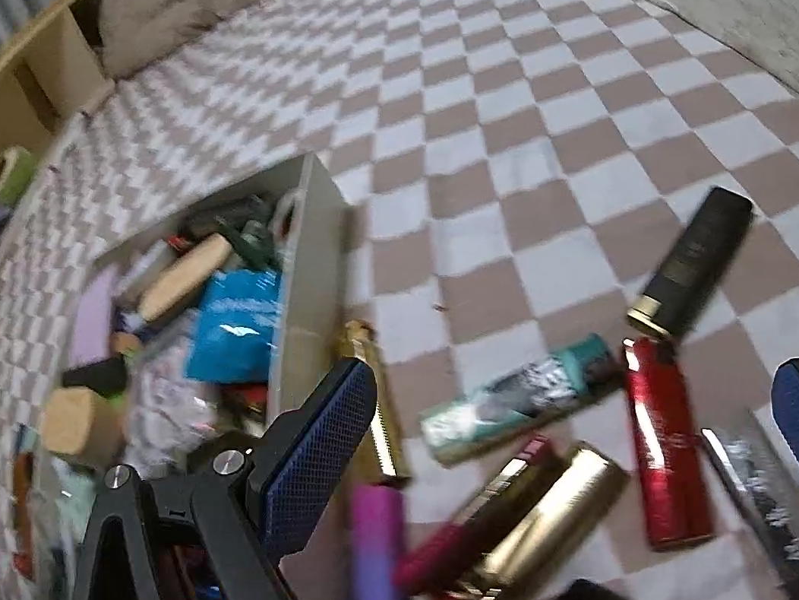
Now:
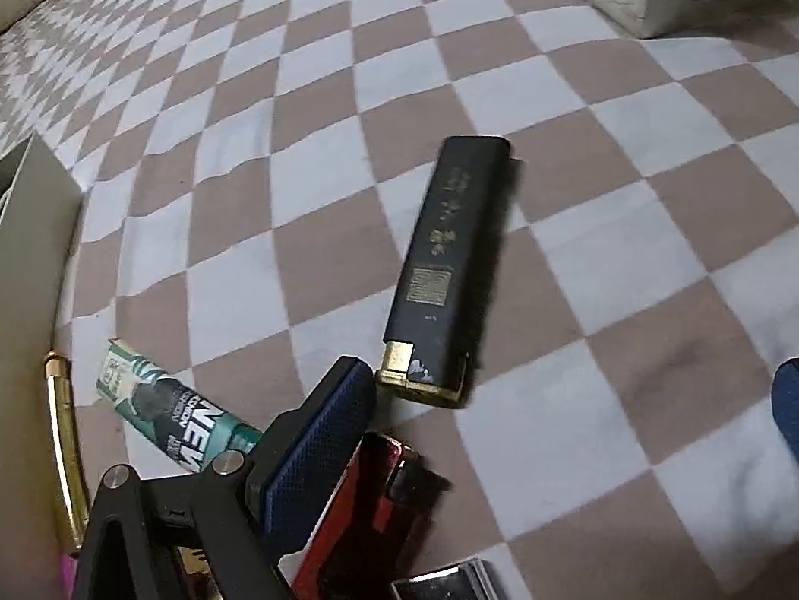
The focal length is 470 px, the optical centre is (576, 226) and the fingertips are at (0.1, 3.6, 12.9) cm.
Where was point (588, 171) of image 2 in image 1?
[797, 186]
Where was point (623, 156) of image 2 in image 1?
out of view
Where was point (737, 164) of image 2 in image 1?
out of view
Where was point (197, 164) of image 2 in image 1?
[495, 182]
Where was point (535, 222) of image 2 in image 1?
[773, 216]
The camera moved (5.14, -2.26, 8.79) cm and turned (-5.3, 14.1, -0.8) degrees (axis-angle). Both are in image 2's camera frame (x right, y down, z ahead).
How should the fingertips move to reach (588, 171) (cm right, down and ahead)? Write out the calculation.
In image 1: (797, 186)
Lens distortion: too large to triangulate
Depth ≈ 14.9 cm
Right of the camera = (x - centre x) · depth / focal length = (588 - 576) · 14.9 / 470 = 0.4 cm
Down from the camera = (y - centre y) · depth / focal length = (171 - 226) · 14.9 / 470 = -1.7 cm
From the fingertips = (right, down, depth) - fingertips = (0.4, -1.7, 14.9) - (0.1, 3.6, 12.9) = (0.3, -5.3, 2.0) cm
Would the fingertips close on that exact spot? no
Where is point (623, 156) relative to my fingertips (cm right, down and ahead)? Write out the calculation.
In image 1: out of view, so can't triangulate
Depth ≈ 15.3 cm
Right of the camera = (x - centre x) · depth / focal length = (623 - 576) · 15.3 / 470 = 1.5 cm
Down from the camera = (y - centre y) · depth / focal length = (156 - 226) · 15.3 / 470 = -2.3 cm
From the fingertips = (right, down, depth) - fingertips = (1.5, -2.3, 15.3) - (0.1, 3.6, 12.9) = (1.4, -5.9, 2.4) cm
Would the fingertips close on that exact spot? no
